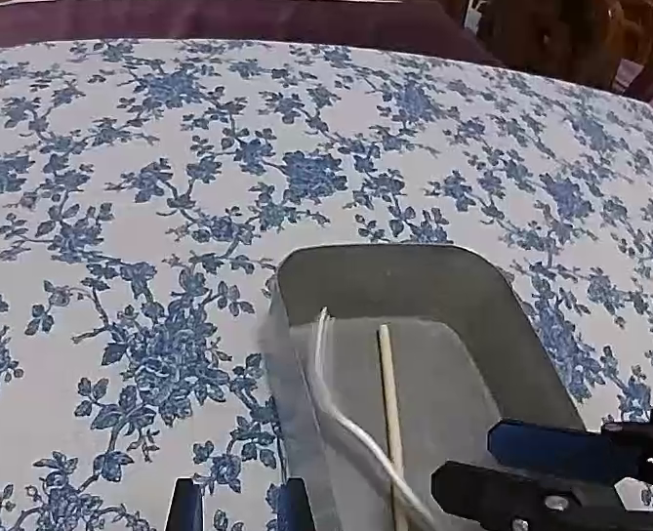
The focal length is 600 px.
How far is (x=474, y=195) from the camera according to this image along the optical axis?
467 mm

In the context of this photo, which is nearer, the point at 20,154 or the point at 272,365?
the point at 272,365

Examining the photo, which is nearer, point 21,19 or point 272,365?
point 272,365

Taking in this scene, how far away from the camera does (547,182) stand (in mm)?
516

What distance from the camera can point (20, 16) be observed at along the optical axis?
931 millimetres

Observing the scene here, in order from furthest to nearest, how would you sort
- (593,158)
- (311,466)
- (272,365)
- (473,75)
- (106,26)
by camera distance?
(106,26), (473,75), (593,158), (272,365), (311,466)

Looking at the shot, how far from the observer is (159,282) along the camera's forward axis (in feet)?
1.092

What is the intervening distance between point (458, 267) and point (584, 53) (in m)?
0.721

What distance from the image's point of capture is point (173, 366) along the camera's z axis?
0.290m

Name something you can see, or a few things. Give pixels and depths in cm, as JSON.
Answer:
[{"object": "tray", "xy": [399, 271], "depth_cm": 31.9}]

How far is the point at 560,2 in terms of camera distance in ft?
2.957

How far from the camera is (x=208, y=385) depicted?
285 millimetres

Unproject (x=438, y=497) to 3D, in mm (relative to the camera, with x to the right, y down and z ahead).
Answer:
(40, 76, 189)

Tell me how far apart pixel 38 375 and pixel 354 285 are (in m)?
0.169

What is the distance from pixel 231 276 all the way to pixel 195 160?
128mm

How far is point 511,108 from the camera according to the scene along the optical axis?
0.626m

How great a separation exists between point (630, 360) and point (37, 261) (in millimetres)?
379

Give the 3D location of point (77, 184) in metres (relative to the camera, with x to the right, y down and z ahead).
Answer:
(-0.170, -0.060, 0.389)
